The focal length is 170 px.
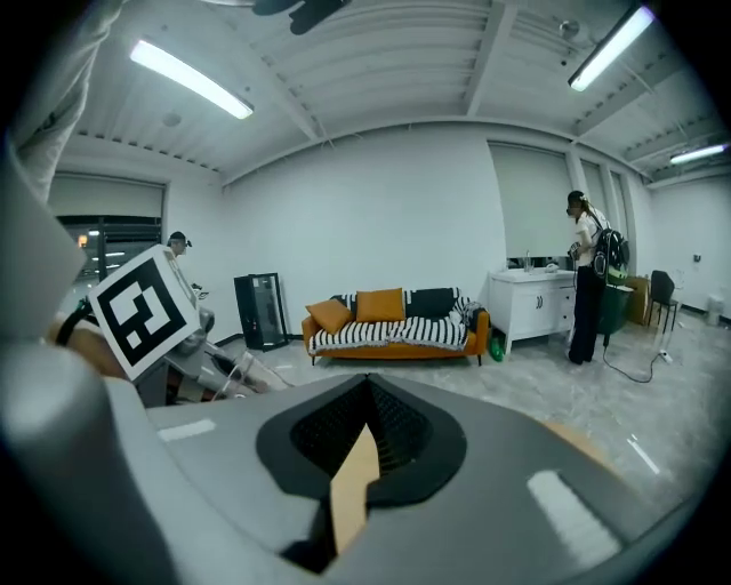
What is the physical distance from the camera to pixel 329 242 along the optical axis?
2.08 meters

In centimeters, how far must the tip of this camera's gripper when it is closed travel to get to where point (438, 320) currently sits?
166.2

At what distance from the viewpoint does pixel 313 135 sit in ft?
5.38

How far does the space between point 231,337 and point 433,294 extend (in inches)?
125.37

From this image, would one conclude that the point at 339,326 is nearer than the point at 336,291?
Yes

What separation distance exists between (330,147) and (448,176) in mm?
1532

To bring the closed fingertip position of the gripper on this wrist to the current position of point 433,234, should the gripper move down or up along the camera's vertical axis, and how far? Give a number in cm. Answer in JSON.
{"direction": "up", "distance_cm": 66.9}

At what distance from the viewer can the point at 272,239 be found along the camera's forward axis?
2.27 meters

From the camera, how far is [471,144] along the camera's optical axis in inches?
58.46

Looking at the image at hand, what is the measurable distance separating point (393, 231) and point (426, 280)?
67.2cm

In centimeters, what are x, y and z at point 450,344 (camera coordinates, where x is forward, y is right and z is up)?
(126.6, 68.1, -43.4)

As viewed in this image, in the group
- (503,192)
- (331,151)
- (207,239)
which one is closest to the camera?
(503,192)

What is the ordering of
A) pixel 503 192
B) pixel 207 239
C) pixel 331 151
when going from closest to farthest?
pixel 503 192 → pixel 331 151 → pixel 207 239

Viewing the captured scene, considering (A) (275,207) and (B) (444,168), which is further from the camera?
(A) (275,207)

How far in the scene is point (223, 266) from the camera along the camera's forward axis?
7.961 ft

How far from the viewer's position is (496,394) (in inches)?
37.43

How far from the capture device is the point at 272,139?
1.74m

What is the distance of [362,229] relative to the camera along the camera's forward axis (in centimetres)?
196.1

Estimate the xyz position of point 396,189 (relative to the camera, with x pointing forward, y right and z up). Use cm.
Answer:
(179.4, 36.0, 116.0)

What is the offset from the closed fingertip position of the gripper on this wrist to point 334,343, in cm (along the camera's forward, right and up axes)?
(139.9, -27.6, -42.6)

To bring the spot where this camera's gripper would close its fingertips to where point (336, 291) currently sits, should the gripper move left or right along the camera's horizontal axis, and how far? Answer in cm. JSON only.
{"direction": "left", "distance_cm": 36.1}

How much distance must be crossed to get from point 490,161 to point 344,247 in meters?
2.06

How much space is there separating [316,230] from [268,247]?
2.731ft

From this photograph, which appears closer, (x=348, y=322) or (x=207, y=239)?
(x=348, y=322)

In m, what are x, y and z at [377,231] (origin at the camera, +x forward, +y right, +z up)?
(1.928, 0.139, 0.682)

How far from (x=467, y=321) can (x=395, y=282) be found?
891 mm

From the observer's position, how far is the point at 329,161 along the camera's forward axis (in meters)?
1.91
